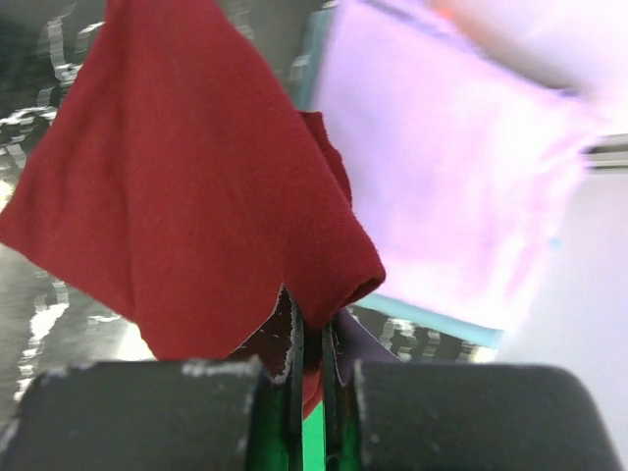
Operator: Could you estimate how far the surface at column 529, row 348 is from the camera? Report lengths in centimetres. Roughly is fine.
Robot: ~42cm
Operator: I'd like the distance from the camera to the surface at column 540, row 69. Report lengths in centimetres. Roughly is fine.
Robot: ~34cm
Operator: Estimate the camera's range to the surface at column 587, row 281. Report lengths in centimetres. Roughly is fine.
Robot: ~39cm
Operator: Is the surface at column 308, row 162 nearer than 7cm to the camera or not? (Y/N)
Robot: N
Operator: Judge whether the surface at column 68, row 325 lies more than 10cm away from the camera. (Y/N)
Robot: Y
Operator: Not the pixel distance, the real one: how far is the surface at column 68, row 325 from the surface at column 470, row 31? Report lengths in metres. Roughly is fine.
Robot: ~0.40m
